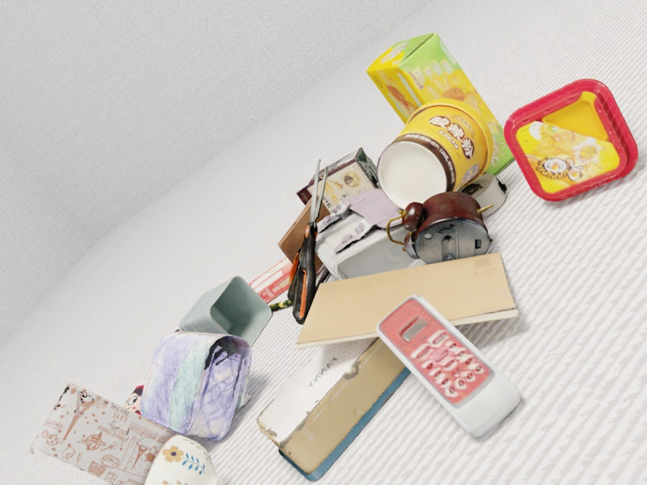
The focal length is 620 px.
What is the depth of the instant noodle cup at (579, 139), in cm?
70.0
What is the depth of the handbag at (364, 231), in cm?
84.6
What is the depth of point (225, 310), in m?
0.933
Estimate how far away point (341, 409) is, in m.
0.605
